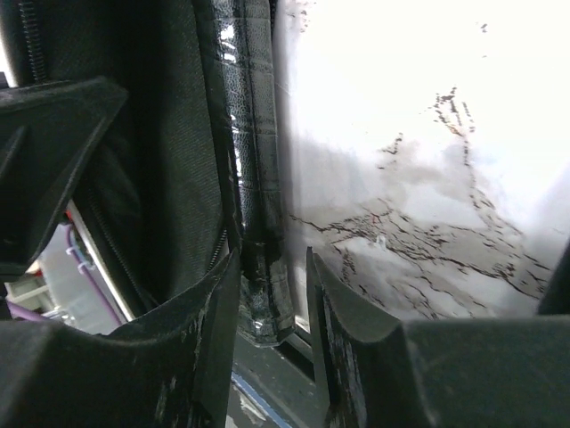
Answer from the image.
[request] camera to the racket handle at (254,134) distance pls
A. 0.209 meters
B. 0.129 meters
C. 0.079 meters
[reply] B
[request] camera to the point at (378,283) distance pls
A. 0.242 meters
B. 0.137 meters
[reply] B
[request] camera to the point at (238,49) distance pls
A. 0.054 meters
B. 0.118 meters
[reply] B
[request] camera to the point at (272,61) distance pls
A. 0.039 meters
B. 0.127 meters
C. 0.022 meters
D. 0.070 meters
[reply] B
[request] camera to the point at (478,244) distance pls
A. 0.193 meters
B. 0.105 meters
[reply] B
